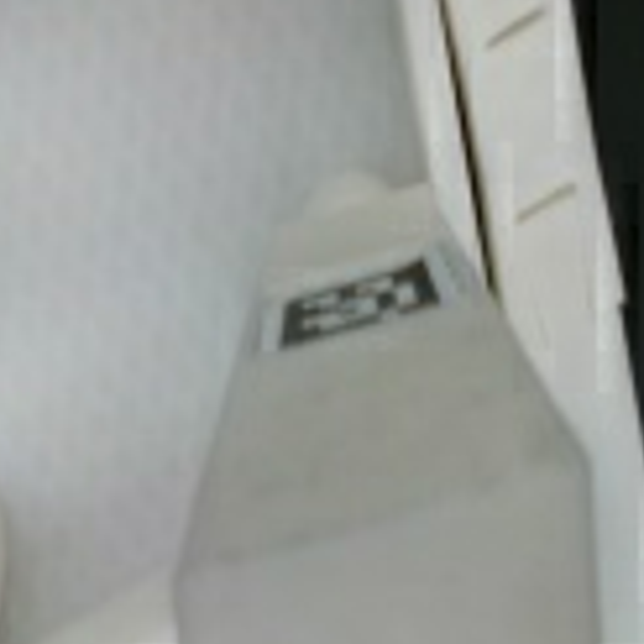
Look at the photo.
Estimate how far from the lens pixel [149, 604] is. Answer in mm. 184 mm
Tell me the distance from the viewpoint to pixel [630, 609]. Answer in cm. 16.1 cm
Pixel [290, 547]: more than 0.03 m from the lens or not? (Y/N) Y
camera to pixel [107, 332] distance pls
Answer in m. 0.189 m
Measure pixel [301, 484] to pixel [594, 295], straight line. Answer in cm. 10.4 cm
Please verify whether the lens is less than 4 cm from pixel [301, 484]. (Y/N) N
